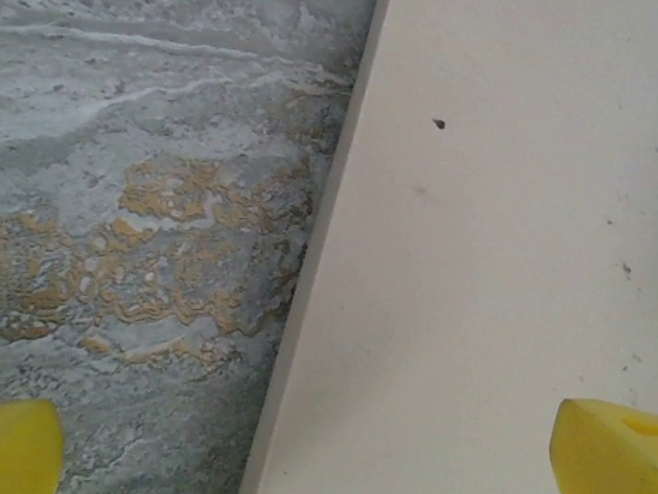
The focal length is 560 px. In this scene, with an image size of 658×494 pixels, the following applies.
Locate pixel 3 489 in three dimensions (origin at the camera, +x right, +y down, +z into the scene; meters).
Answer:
(-0.046, 0.034, 0.076)

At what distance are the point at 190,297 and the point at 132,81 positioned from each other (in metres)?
0.05

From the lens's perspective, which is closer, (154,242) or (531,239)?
(154,242)

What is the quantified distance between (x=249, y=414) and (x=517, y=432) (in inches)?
3.06

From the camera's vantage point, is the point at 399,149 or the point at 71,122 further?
the point at 399,149

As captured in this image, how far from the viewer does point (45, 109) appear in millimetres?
115

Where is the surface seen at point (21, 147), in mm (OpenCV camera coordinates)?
(-65, -21, 112)

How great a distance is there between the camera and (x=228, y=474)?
126mm

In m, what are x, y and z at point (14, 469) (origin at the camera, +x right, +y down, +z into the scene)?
(-0.046, 0.032, 0.079)

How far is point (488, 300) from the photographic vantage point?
0.16m

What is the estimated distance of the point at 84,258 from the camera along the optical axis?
0.12m

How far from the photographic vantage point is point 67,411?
0.11m

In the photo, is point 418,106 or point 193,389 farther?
point 418,106

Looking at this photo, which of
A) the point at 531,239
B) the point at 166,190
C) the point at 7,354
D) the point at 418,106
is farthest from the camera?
the point at 531,239

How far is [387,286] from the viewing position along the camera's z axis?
13.7 cm

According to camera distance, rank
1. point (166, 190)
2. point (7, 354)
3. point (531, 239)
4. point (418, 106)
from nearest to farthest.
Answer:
point (7, 354), point (166, 190), point (418, 106), point (531, 239)

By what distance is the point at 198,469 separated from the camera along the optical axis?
0.12m

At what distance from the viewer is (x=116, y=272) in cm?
11.9

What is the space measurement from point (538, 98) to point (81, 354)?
15.1cm

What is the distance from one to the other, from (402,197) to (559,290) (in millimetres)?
67

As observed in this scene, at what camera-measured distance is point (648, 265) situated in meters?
0.21

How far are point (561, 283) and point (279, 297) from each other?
92 millimetres

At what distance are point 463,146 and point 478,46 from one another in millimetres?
34
